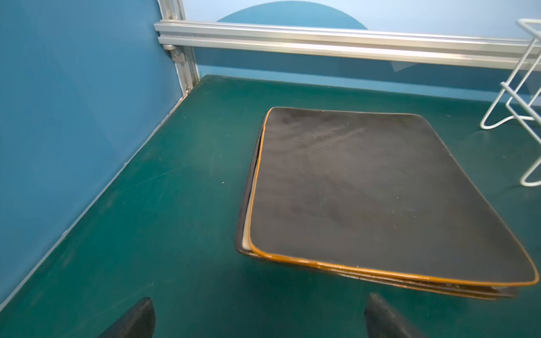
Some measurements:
1. How far back from the lens is the spot at pixel x=376, y=283? Round it.
17 cm
2. Where along the depth axis is the spot at pixel x=22, y=224, counting from the camera? Round it.
20 cm
3. Find the distance between the spot at pixel x=45, y=246 and the camera. Round it.
21 cm
4. Find the depth of the spot at pixel x=38, y=93. Round it.
21 cm
5. how far the spot at pixel x=212, y=234 from the spot at pixel x=45, y=246
Round it.
19 cm
6. Would you say the spot at pixel x=212, y=234 or the spot at pixel x=389, y=75 is farther from the camera?
the spot at pixel x=389, y=75
7. So how far away from us is the spot at pixel x=176, y=210 in this picture? Round it.
21 cm
